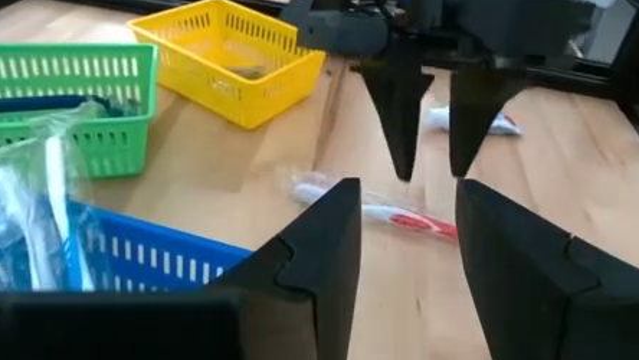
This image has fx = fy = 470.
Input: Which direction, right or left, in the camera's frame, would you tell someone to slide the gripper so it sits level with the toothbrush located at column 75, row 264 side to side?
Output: left
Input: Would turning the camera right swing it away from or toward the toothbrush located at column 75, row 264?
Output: away from
